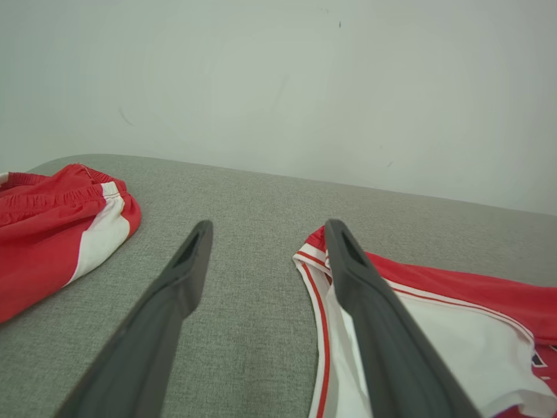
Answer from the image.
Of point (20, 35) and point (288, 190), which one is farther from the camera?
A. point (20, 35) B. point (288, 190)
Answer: A
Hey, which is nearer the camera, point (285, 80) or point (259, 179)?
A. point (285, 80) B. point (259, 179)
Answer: B
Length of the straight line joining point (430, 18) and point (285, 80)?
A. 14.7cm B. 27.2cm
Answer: B
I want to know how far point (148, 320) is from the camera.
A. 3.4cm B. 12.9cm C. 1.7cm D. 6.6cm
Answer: D
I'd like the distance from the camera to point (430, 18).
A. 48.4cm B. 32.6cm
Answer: A
